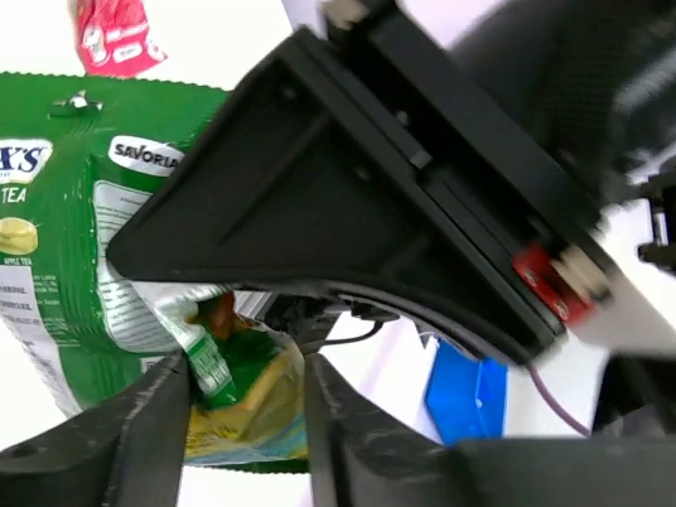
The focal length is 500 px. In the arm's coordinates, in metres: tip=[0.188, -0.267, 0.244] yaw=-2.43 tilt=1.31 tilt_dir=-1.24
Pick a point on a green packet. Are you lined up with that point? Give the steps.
Green packet: pixel (38, 164)
Going straight down, the gripper lands at: (235, 364)
Offset right in the picture ≈ -0.054 m
Offset up in the picture ≈ 0.054 m
Picture right, in the arm's axes = (cos(yaw), sin(yaw)) = (cos(-2.43), sin(-2.43)) = (-0.757, -0.653)
Picture up, in the arm's axes = (-sin(yaw), cos(yaw)) = (0.653, -0.757)
Move = offset right × picture right + offset up × picture up = -0.054 × (-0.757, -0.653) + 0.054 × (0.653, -0.757) = (0.076, -0.006) m
Goal = tip + move = (0.188, -0.267) + (0.076, -0.006) = (0.264, -0.273) m
Length of the move = √(0.076² + (-0.006)²) = 0.076 m
Lined up (within 0.02 m)? 0.076 ≥ 0.02, so no
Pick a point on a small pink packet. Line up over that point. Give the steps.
Small pink packet: pixel (116, 44)
Going straight down, the gripper lands at: (235, 364)
Offset right in the picture ≈ 0.083 m, ignoring height (the point only appears left of the landing spot because of the viewpoint)
Offset up in the picture ≈ 0.281 m
Picture right, in the arm's axes = (cos(yaw), sin(yaw)) = (cos(-2.43), sin(-2.43)) = (-0.757, -0.653)
Picture up, in the arm's axes = (-sin(yaw), cos(yaw)) = (0.653, -0.757)
Move = offset right × picture right + offset up × picture up = 0.083 × (-0.757, -0.653) + 0.281 × (0.653, -0.757) = (0.121, -0.267) m
Goal = tip + move = (0.188, -0.267) + (0.121, -0.267) = (0.309, -0.534) m
Length of the move = √(0.121² + (-0.267)²) = 0.293 m
Lined up before moving (within 0.02 m)? 0.293 ≥ 0.02, so no
